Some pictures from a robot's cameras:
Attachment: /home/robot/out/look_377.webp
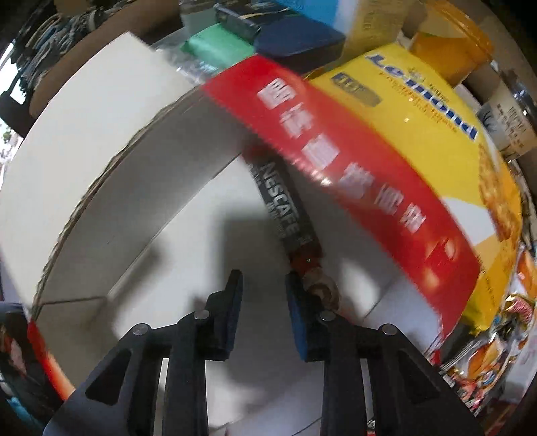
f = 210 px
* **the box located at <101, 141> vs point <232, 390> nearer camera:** Point <232, 390>.
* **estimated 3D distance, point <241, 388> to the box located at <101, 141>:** 284 millimeters.
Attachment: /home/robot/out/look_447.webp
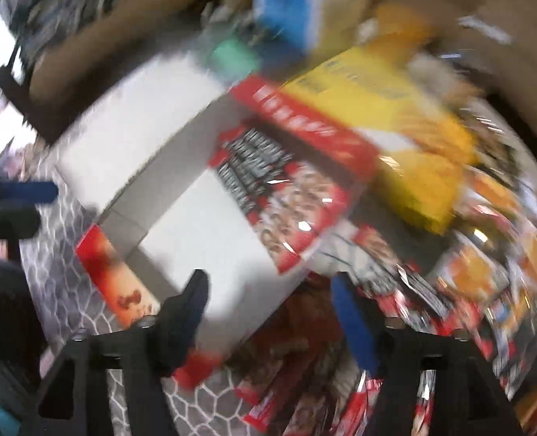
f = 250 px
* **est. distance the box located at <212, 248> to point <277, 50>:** 251 millimeters.
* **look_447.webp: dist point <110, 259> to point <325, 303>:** 199 millimeters.
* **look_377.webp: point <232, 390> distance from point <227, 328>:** 95 millimeters.
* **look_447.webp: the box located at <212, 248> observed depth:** 251 millimeters.
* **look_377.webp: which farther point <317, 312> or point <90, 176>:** Point <90, 176>.
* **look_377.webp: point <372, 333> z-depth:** 62 millimeters.
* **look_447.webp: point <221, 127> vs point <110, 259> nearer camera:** Point <110, 259>.
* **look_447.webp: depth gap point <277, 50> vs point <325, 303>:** 39 millimeters.
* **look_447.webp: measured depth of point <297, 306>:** 219 millimeters.
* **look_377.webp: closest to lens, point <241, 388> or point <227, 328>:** Point <227, 328>.
